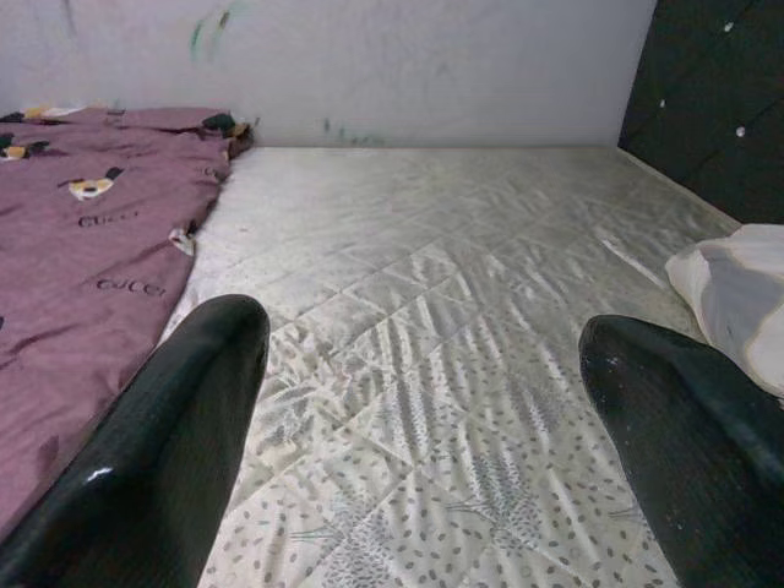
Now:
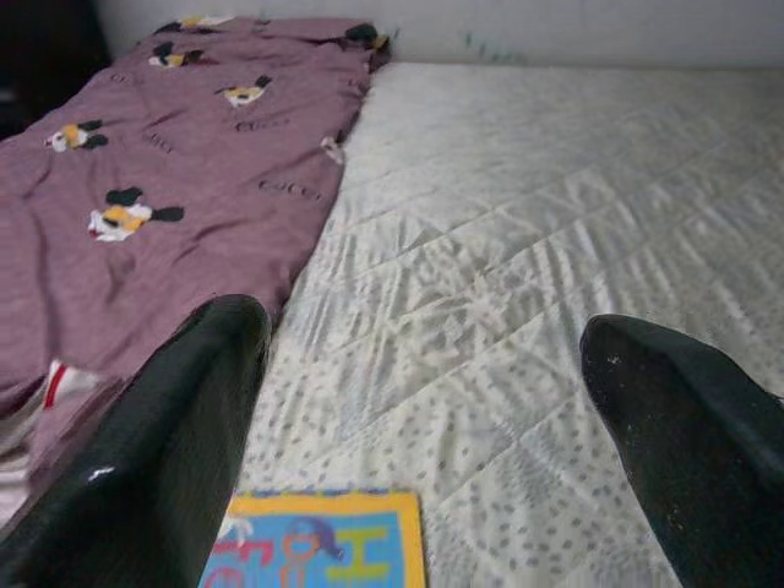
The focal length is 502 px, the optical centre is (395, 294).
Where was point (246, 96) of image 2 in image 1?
[94, 188]
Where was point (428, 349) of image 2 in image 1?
[264, 448]
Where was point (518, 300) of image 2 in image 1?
[358, 384]
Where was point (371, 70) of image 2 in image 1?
[231, 157]
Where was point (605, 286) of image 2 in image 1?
[441, 359]
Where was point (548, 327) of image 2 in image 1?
[385, 409]
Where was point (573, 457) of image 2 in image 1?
[402, 544]
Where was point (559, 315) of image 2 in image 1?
[396, 395]
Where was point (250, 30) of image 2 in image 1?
[102, 120]
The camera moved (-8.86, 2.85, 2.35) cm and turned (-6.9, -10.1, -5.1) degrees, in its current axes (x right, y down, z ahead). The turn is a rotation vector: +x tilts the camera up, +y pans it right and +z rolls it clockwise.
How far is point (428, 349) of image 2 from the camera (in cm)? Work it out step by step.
Same point in image 1: (264, 448)
Lens distortion: small
Without the rotation = (264, 448) rotated by (6.9, 10.1, 5.1) degrees = (348, 373)
Disparity in x = 348 − 428 = -80 px
Pixels from centre = 348 − 395 = -47 px
Depth = (focal length × move right − pixels from centre × move ahead) ÷ disparity = (502 × (-8.86) − (-47) × 2.35) ÷ (-80) = (-4447.72 − (-110.45)) ÷ (-80) = -4337.27 ÷ (-80) = 54.2 cm
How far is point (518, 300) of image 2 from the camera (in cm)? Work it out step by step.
Same point in image 1: (358, 384)
Lens distortion: small
Without the rotation = (358, 384) rotated by (6.9, 10.1, 5.1) degrees = (442, 323)
Disparity in x = 442 − 518 = -76 px
Pixels from centre = 442 − 395 = 47 px
Depth = (focal length × move right − pixels from centre × move ahead) ÷ disparity = (502 × (-8.86) − 47 × 2.35) ÷ (-76) = (-4447.72 − 110.45) ÷ (-76) = -4558.17 ÷ (-76) = 60.0 cm
